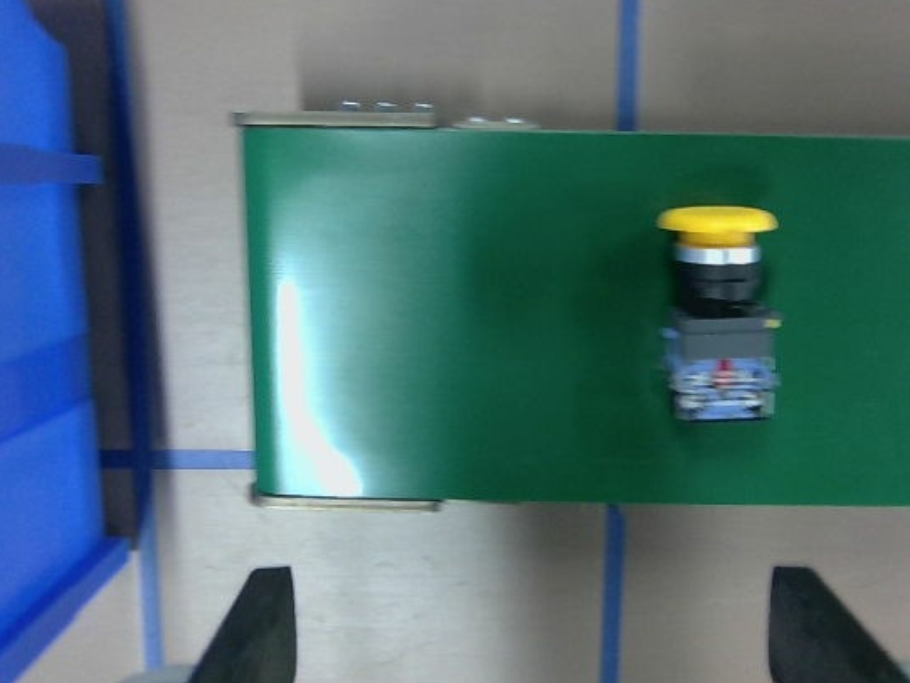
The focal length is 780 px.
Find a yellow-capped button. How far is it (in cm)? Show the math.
Location: (707, 227)
Opposite edges: (660, 226), (776, 226)
Apparent size = 776 - 660 = 116 px
True size ≈ 4.3 cm
Distance = focal length · true size / apparent size = 780 · 4.3 / 116 = 28.9 cm
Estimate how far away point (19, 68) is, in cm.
31.9
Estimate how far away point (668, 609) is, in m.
0.403
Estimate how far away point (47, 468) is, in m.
0.345
